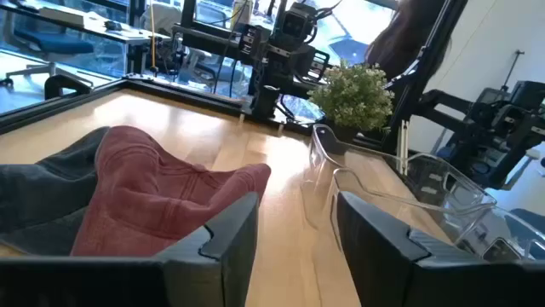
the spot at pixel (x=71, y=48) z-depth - 270.9 cm.
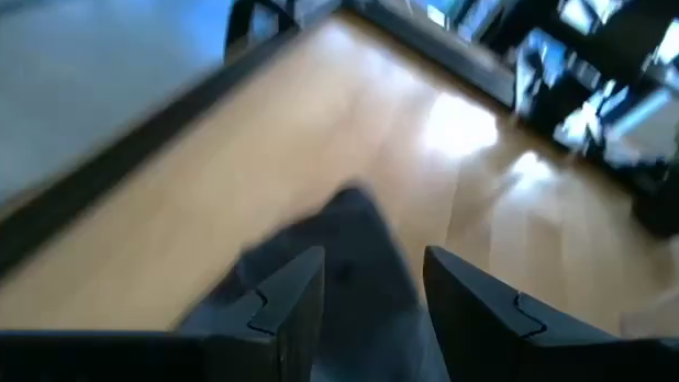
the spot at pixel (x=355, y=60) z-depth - 48.9 cm.
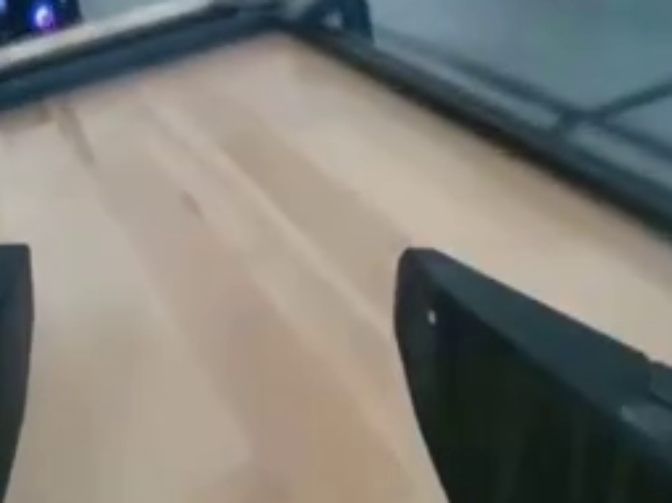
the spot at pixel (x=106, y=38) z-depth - 83.3 cm.
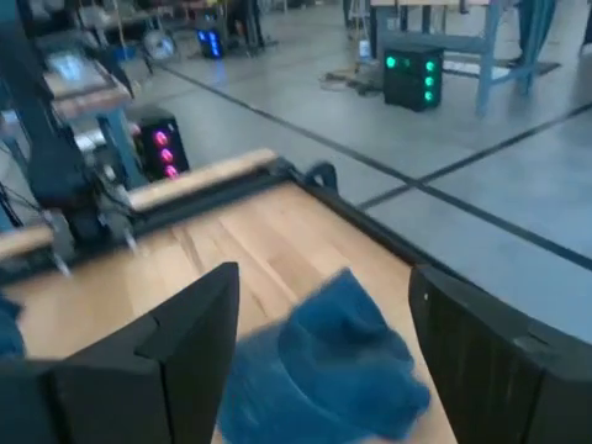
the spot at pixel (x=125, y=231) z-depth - 67.2 cm.
